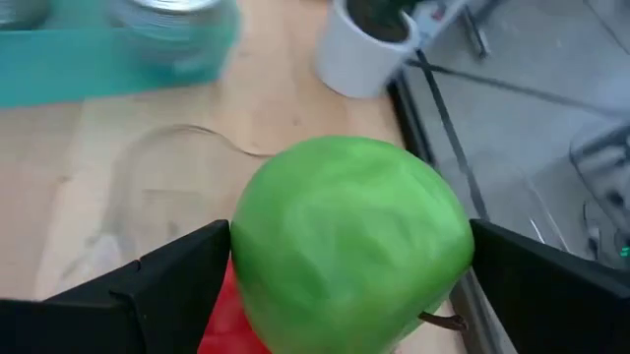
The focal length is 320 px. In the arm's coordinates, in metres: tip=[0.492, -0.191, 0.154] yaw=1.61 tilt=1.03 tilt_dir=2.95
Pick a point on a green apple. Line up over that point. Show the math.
Green apple: pixel (350, 241)
Going straight down, the gripper lands at: (347, 233)
Offset right in the picture ≈ -0.013 m
Offset up in the picture ≈ -0.016 m
Picture right, in the arm's axes = (cos(yaw), sin(yaw)) = (cos(1.61), sin(1.61)) = (-0.039, 0.999)
Picture up, in the arm's axes = (-sin(yaw), cos(yaw)) = (-0.999, -0.039)
Move = offset right · picture right + offset up · picture up = -0.013 · (-0.039, 0.999) + (-0.016) · (-0.999, -0.039) = (0.016, -0.012) m
Target = tip + move = (0.492, -0.191) + (0.016, -0.012) = (0.508, -0.203) m
Length of the move = √(0.016² + (-0.012)²) = 0.02000 m
Lined up already (within 0.02 m)? 0.02000 ≥ 0.02, so no
